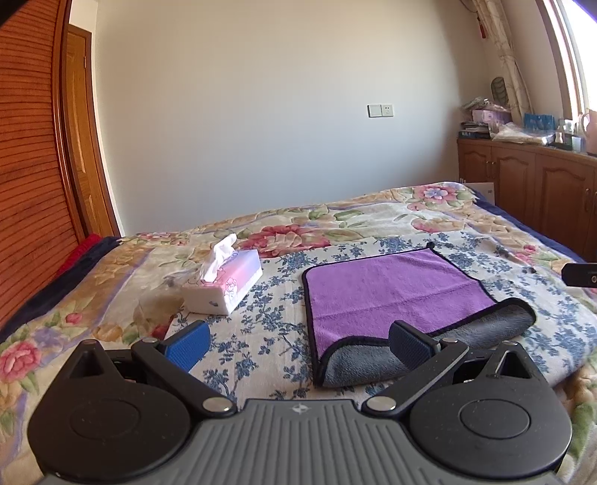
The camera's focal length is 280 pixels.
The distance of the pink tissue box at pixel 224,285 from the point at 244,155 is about 135.0 cm.
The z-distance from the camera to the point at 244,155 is 157.0 cm.
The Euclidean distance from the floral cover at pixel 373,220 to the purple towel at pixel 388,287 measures 43.9 cm.
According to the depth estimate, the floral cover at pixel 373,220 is 82.4 cm from the camera.
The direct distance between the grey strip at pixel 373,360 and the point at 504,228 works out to 63.3 cm.
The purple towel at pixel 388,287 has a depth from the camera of 42.4 cm.
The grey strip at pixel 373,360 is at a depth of 26.1 cm.
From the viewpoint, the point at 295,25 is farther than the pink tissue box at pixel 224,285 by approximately 84.0 cm.
